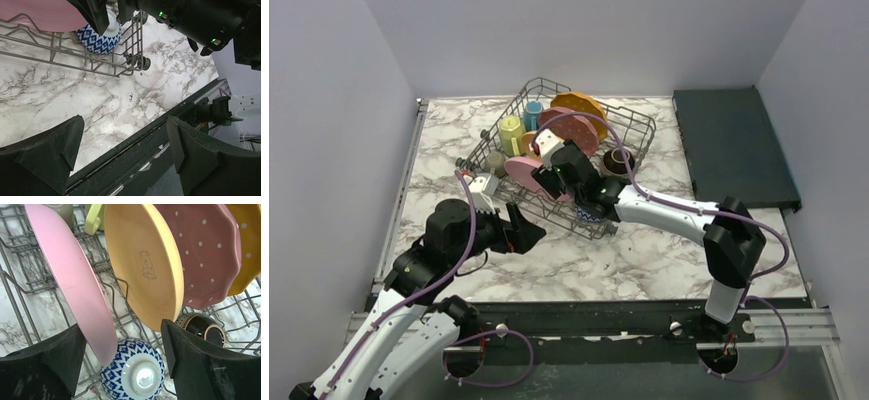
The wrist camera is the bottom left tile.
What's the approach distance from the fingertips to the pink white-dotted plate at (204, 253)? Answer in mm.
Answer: Roughly 134 millimeters
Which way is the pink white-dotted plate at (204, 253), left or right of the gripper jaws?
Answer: Right
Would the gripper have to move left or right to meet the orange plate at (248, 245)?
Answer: Right
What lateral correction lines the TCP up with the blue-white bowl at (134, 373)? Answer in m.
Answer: Right 0.010 meters
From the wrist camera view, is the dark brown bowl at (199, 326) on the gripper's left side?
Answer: Nope
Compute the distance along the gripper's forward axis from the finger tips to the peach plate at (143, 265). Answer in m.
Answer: Roughly 0.119 meters
